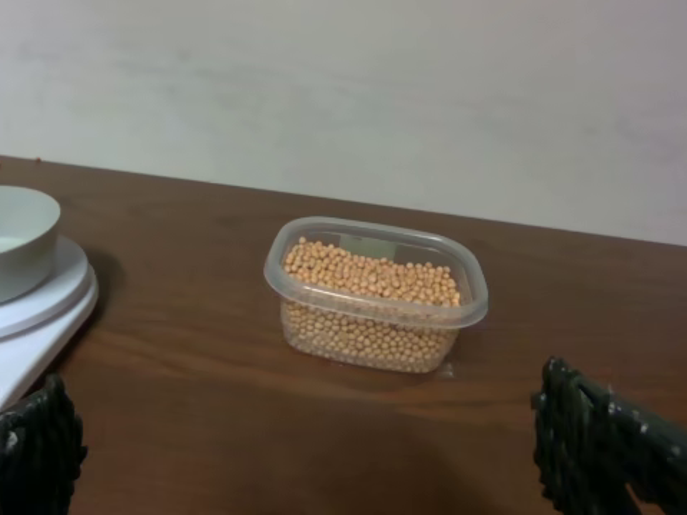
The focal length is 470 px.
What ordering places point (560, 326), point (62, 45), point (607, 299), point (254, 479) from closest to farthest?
point (254, 479) < point (560, 326) < point (607, 299) < point (62, 45)

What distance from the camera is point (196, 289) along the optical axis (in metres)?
0.410

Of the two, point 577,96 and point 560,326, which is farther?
point 577,96

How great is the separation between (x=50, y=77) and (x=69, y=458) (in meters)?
0.622

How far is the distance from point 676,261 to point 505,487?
1.461ft

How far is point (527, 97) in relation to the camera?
1.808ft

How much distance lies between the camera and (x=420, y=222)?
591 mm

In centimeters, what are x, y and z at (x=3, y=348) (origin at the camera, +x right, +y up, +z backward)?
(-22.3, -6.0, -28.3)

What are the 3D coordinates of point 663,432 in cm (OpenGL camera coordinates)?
(4.6, -2.5, -7.1)

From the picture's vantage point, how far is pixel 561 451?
0.306 feet

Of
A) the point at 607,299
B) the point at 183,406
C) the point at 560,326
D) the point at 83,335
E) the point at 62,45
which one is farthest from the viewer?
the point at 62,45

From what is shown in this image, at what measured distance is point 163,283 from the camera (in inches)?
16.09

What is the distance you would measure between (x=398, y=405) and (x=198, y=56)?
0.451 metres

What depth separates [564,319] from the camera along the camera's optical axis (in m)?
0.452

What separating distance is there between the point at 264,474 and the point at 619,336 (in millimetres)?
343

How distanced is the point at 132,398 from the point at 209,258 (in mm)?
186

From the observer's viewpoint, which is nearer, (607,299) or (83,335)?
(83,335)

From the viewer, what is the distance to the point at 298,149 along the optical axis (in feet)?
1.937

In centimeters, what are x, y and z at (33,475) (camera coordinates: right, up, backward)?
(-5.4, -3.8, -7.5)

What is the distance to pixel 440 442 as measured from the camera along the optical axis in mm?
308

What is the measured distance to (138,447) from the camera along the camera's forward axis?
268mm

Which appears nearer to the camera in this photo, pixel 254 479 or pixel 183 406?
pixel 254 479

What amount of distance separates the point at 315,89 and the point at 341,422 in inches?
15.55
